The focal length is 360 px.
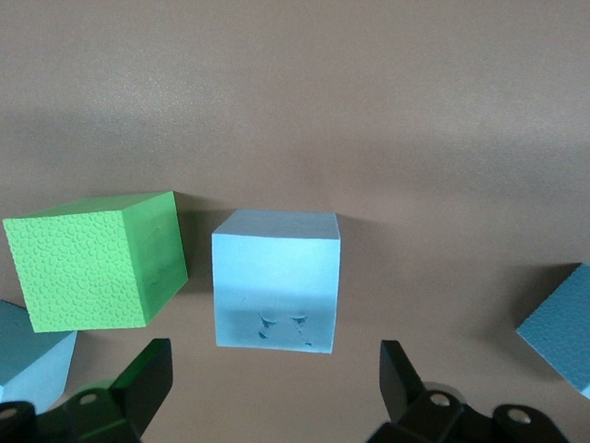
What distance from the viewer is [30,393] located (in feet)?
0.735

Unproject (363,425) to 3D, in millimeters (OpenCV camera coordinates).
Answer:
(48, 146, 260)

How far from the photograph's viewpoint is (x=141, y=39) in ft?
0.666

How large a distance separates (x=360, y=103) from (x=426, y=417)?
0.164 m

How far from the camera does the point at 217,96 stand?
20.9 centimetres

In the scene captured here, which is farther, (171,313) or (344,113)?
(171,313)

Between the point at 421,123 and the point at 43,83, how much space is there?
22.6 cm

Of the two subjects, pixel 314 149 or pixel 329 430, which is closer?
pixel 314 149

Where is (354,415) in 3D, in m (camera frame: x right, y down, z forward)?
(0.041, 0.139, 0.259)

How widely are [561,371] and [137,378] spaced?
212 mm

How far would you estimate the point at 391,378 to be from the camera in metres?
0.132

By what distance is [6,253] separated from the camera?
241 mm

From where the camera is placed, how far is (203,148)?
216mm

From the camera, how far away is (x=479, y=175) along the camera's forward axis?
21.2 cm

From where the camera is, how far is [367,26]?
196 mm

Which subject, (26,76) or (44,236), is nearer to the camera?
(44,236)

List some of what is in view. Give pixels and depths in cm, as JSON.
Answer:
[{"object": "light blue block", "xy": [275, 291], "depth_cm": 17.2}]

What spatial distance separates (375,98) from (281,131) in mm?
57
